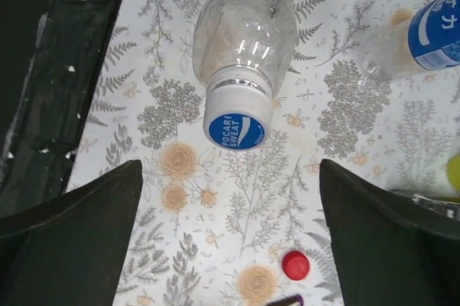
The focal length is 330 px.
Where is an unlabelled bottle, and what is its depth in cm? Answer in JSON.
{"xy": [244, 36], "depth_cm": 15.9}
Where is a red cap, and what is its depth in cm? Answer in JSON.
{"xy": [296, 266], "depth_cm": 38.1}
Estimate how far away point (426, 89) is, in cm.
41.7
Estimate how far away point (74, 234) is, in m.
0.089
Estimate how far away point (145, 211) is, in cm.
36.7
